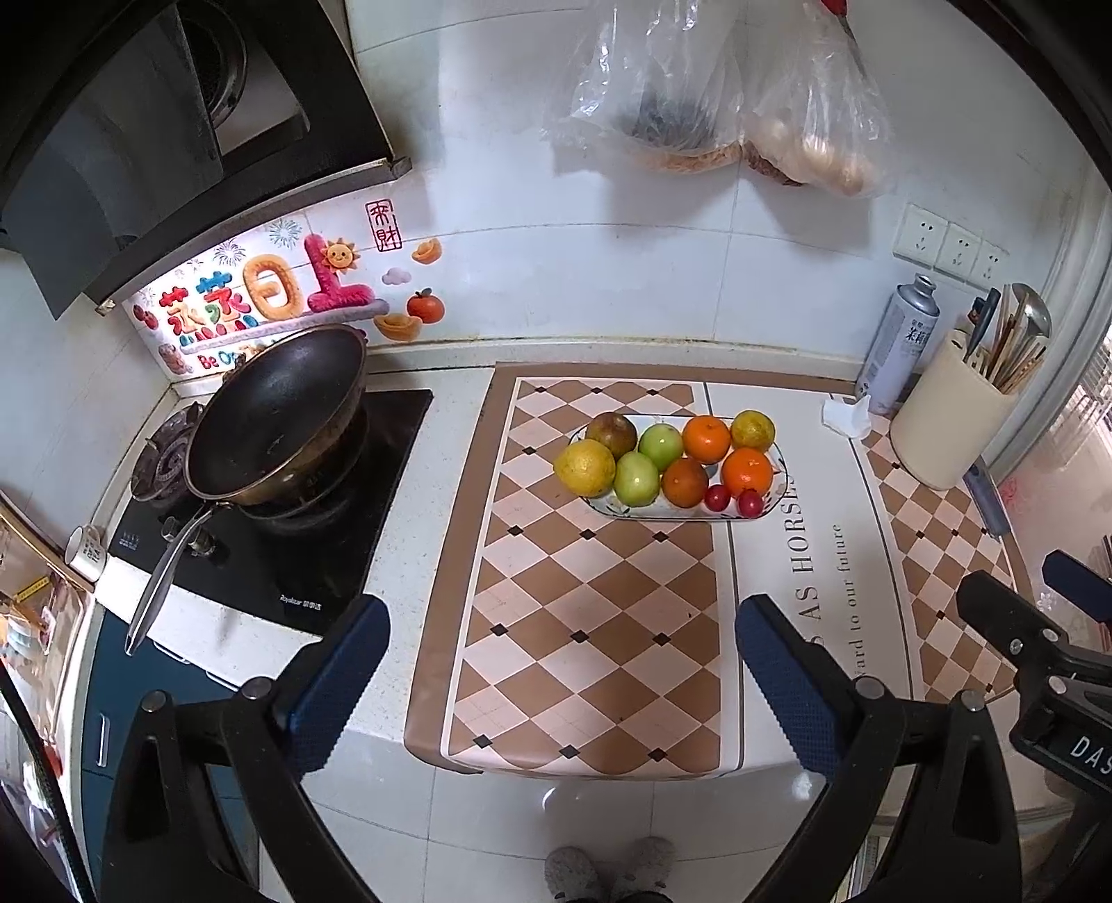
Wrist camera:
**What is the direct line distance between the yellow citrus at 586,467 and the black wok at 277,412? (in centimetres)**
48.6

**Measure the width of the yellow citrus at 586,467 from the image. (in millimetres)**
65

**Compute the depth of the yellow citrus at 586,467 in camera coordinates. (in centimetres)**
44.3

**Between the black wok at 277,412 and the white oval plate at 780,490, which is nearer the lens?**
white oval plate

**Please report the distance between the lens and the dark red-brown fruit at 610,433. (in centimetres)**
48.8

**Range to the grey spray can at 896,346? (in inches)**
18.4

